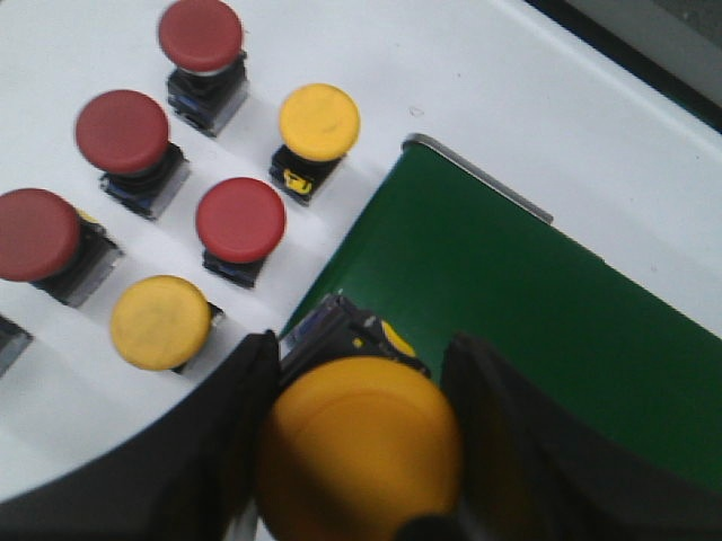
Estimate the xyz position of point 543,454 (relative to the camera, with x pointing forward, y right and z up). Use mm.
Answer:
(77, 25, -29)

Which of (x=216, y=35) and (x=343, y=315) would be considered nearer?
(x=343, y=315)

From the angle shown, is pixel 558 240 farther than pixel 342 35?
No

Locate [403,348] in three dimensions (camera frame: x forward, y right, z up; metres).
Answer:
(0.135, 0.010, -0.025)

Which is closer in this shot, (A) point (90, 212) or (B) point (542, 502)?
(B) point (542, 502)

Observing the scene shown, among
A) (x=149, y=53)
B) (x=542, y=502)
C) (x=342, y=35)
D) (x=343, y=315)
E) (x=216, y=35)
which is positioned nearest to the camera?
(x=542, y=502)

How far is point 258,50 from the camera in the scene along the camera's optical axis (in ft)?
1.11

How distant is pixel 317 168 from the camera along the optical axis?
27.8cm

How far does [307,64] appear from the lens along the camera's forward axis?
0.34 meters

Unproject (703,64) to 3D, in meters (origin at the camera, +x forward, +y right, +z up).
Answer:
(0.357, 0.218, 0.116)

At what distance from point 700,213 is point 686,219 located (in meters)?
0.01

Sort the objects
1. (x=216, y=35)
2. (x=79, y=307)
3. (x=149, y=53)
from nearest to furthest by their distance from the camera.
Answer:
(x=216, y=35) → (x=79, y=307) → (x=149, y=53)

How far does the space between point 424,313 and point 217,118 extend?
0.510 ft

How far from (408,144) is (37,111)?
0.20m

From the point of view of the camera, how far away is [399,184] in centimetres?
26.1

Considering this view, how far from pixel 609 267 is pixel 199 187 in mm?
220

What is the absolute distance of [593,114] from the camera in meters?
0.37

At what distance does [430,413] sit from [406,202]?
165mm

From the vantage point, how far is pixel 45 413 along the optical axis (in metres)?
0.27

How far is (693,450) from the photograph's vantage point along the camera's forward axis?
25.6 cm

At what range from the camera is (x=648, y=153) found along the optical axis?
14.57 inches

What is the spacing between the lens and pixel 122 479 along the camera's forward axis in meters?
0.07

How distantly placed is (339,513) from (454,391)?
0.127 feet
